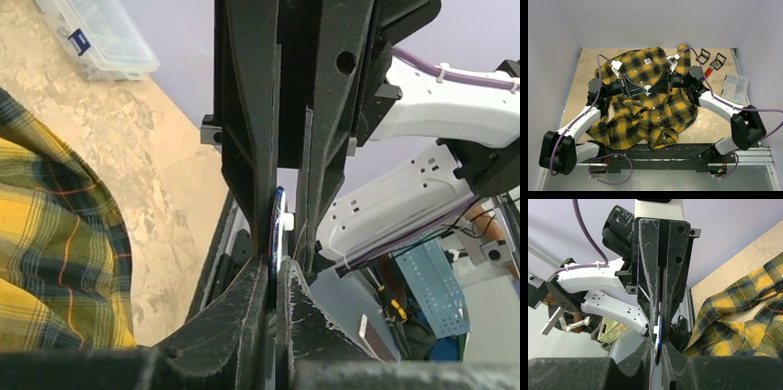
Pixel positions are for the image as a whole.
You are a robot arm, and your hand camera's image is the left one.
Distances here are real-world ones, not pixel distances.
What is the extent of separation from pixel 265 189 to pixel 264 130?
23mm

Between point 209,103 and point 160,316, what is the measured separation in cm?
42.0

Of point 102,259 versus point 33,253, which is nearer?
point 33,253

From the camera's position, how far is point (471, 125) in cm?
39.3

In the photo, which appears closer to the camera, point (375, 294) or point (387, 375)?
point (387, 375)

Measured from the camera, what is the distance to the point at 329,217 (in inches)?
21.98

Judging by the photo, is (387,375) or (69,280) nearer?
(387,375)

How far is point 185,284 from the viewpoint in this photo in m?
0.563

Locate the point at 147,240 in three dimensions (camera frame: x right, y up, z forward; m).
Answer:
(-0.136, -0.055, 0.550)

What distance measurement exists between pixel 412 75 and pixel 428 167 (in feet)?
0.567

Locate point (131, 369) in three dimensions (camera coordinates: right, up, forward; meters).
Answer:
(-0.009, -0.013, 0.033)

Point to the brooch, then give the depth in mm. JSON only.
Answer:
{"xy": [277, 227], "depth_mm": 156}

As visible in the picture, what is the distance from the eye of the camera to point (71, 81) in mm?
589

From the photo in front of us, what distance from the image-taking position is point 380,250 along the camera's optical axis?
2.841ft

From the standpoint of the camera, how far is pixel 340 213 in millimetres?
557

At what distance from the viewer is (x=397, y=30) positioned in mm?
280

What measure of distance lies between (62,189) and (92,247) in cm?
7.2

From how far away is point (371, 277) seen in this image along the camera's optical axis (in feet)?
3.599
